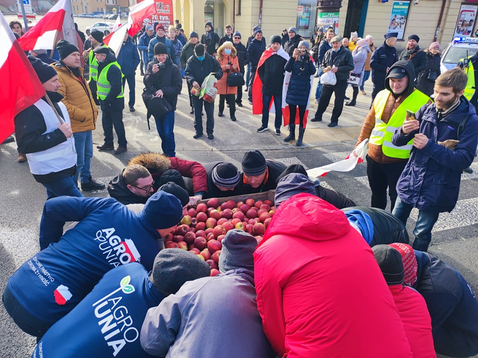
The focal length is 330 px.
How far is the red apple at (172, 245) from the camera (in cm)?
337.1
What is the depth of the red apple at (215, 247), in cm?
340.2
